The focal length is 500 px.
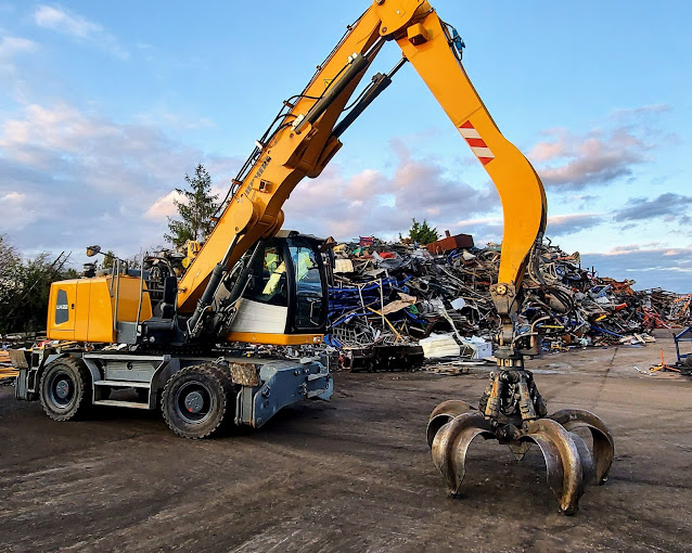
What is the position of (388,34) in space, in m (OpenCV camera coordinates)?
(0.52, -2.95, 6.11)

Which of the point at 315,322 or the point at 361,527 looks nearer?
the point at 361,527

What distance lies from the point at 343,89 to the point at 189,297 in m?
4.03

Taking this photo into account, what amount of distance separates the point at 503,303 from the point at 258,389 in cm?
347

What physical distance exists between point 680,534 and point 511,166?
11.4ft

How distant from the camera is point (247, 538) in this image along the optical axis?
3.97 meters

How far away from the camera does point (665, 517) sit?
431 centimetres

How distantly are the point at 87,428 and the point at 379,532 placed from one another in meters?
5.64

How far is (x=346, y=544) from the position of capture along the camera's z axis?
384cm

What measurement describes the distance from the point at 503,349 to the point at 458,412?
930mm

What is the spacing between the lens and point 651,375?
13414 mm

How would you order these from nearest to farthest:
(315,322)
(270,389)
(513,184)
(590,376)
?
(513,184) < (270,389) < (315,322) < (590,376)

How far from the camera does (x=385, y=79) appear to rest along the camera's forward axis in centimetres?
666

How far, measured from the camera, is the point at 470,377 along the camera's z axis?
1344 centimetres

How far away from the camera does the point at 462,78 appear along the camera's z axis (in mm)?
5434

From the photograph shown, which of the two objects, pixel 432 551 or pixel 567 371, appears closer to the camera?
pixel 432 551

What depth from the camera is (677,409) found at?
29.4 feet

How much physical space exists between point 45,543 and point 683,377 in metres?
14.4

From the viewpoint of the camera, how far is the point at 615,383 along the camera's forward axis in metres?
12.1

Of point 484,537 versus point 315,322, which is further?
point 315,322

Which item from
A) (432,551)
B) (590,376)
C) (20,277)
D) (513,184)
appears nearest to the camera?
(432,551)

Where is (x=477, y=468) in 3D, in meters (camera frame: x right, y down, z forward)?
(1.45, 2.12, 5.54)

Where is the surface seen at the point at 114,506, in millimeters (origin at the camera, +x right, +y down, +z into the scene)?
(-2138, 2128, 4637)
